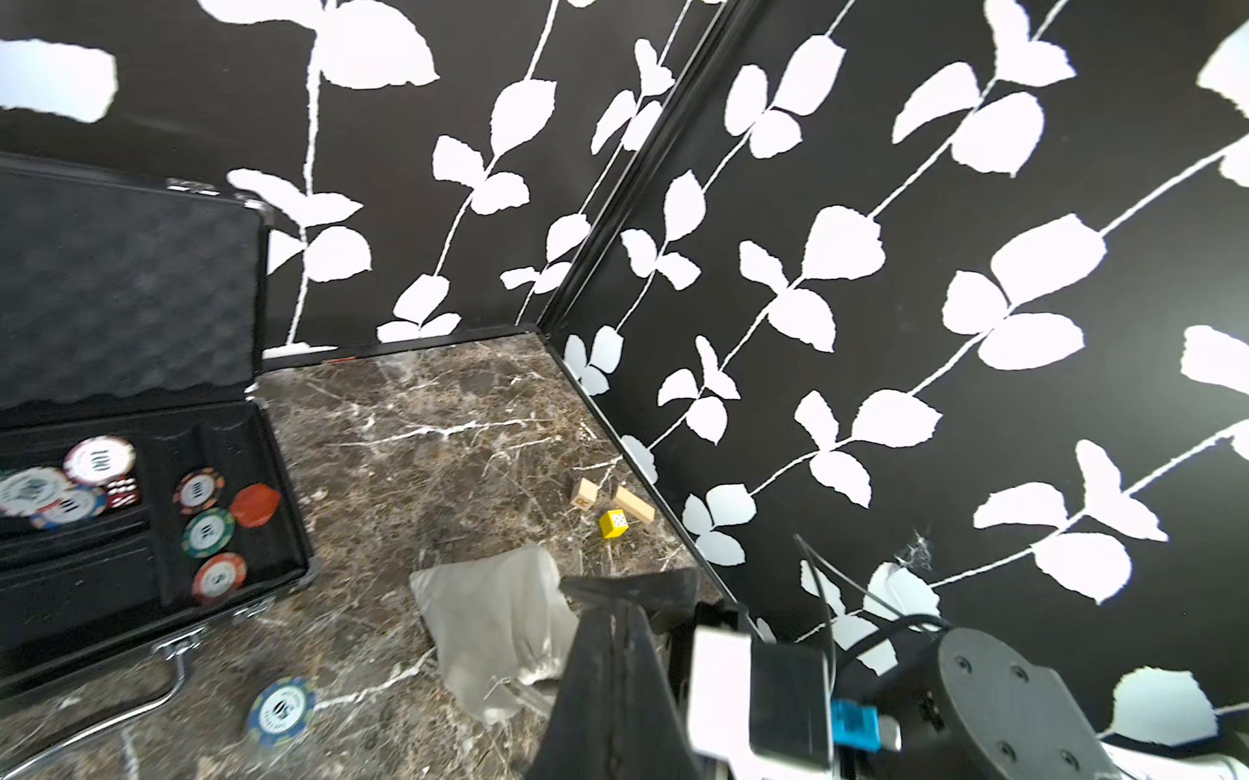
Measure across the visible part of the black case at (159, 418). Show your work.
Physical size: about 33.1 cm
Endpoints: (159, 184), (159, 650)
Size in pixels = 650 - 184 = 466 px
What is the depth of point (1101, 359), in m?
0.474
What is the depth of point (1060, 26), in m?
0.450
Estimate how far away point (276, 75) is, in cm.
36.7
